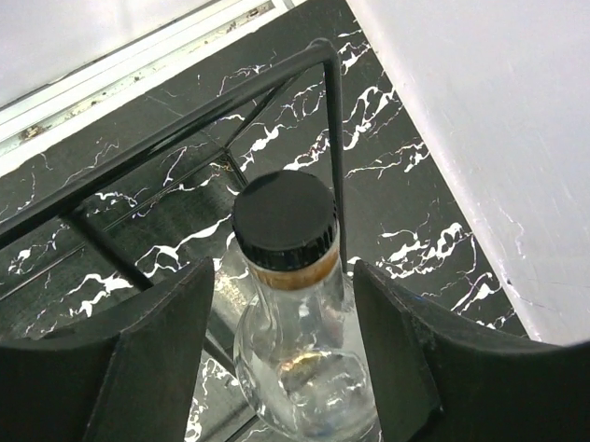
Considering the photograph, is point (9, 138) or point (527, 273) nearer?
point (9, 138)

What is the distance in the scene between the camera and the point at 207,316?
0.442 ft

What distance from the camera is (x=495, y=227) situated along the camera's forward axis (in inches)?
15.23

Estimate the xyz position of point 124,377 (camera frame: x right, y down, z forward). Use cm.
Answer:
(-3.1, 2.9, 6.6)

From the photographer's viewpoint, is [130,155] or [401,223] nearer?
[130,155]

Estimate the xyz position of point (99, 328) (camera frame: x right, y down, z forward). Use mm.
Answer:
(-41, 23, 75)

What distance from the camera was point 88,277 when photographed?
0.882 ft

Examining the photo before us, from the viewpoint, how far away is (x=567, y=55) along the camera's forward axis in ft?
0.809

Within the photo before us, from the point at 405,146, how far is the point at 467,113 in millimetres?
62

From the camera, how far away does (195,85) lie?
296mm

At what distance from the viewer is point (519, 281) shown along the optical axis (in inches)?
15.95

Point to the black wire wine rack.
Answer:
(183, 128)

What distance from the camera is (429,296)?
0.379 meters

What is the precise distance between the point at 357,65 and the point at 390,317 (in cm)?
30.8

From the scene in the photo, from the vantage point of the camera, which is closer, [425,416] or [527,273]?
[425,416]

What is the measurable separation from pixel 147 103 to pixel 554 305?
1.450 ft

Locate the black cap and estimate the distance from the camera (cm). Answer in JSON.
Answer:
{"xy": [283, 220], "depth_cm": 9.7}

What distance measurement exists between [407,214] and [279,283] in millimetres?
291

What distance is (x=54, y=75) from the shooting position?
0.282 metres
